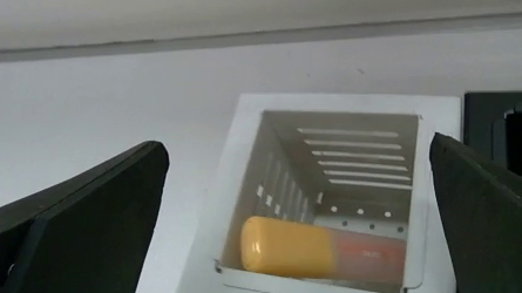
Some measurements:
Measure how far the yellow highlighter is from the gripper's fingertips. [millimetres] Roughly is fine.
Measured at the fingertips, my distance to the yellow highlighter is 65 mm.

